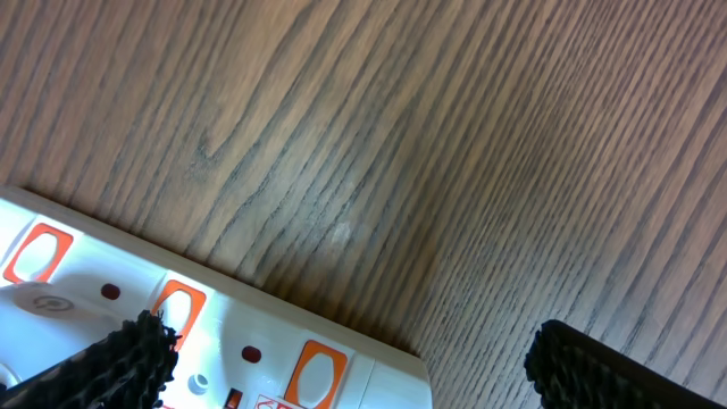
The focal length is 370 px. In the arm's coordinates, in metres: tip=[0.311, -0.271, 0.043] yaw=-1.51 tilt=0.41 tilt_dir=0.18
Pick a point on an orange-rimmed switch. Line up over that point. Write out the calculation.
Orange-rimmed switch: at (322, 362)
Spot straight below the gripper: (367, 287)
Error right in the picture: about -0.014 m
Error up in the picture: about -0.020 m
Picture right, in the arm's axes = (cos(yaw), sin(yaw)) = (cos(-1.51), sin(-1.51)) = (0.061, -0.998)
Picture up, in the arm's axes = (-sin(yaw), cos(yaw)) = (0.998, 0.061)
Move = error right * picture right + error up * picture up = -0.014 * (0.061, -0.998) + (-0.020) * (0.998, 0.061) = (-0.021, 0.013) m
New position = tip + move = (0.311, -0.271) + (-0.021, 0.013) = (0.290, -0.258) m
Distance to move = sqrt((-0.021)^2 + 0.013^2) = 0.025 m
Lined up before moving (within 0.02 m)? 0.025 >= 0.02, so no
